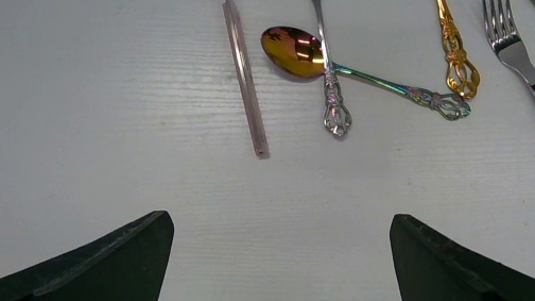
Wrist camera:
Identify whether the teal-handled fork at (504, 39) is left or right of the gripper in the image. Answer: right
Distance from the jaw tips to the teal-handled fork at (504, 39) along the approach axis? Use m. Number only. Answer: 0.200
